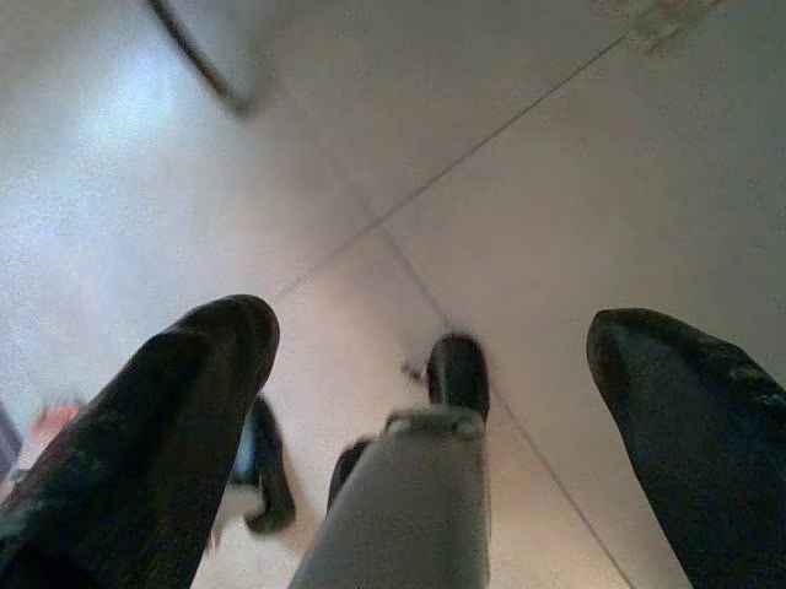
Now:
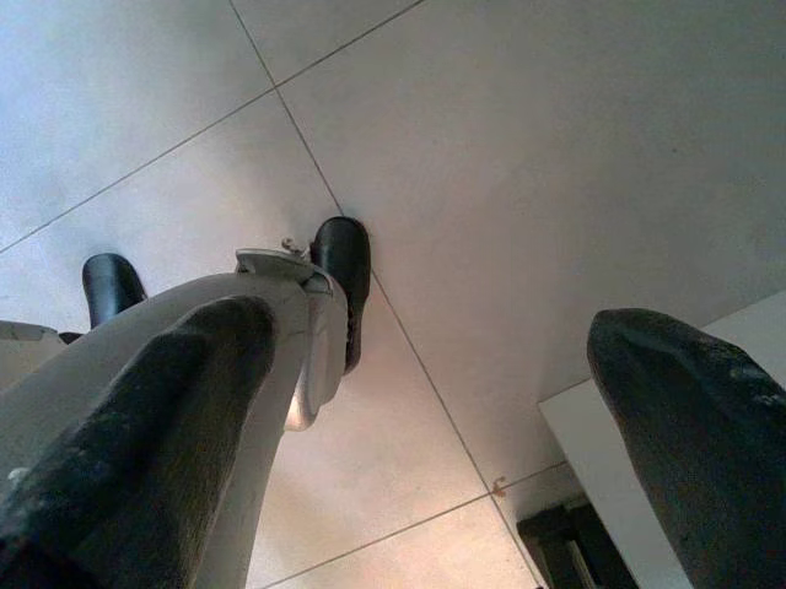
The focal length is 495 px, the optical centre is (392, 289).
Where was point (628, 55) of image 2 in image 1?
[722, 142]
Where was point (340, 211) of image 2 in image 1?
[450, 329]
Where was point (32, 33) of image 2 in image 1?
[172, 210]
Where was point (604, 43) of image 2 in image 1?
[695, 134]
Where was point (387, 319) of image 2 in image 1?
[511, 433]
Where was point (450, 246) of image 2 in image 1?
[567, 351]
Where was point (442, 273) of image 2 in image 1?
[563, 379]
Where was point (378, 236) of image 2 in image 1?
[492, 349]
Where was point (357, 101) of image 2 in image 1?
[456, 224]
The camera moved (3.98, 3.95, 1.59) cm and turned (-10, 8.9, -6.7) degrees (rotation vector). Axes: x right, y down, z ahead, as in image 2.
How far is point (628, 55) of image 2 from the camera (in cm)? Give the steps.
Same point in image 1: (722, 142)
Lens distortion: small
Corrected for the turn = (722, 142) rotated by (10, -8.9, 6.7) degrees = (655, 96)
Shift in y = 96 - 55 = 41 px
Pixels from centre = 96 - 289 = -193 px
Depth = (focal length · move down - pixels from centre · move ahead) / shift = (495 · 3.95 - (-193) · 1.59) / 41 = (1955.25 - (-306.87)) / 41 = 2262.12 / 41 = 55.2 cm
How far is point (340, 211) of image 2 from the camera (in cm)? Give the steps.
Same point in image 1: (450, 329)
Lens distortion: small
Corrected for the turn = (450, 329) rotated by (10, -8.9, 6.7) degrees = (373, 244)
Shift in x = 373 - 340 = 33 px
Pixels from centre = 373 - 392 = -19 px
Depth = (focal length · move right - pixels from centre · move ahead) / shift = (495 · 3.98 - (-19) · 1.59) / 33 = (1970.1 - (-30.21)) / 33 = 2000.31 / 33 = 60.6 cm
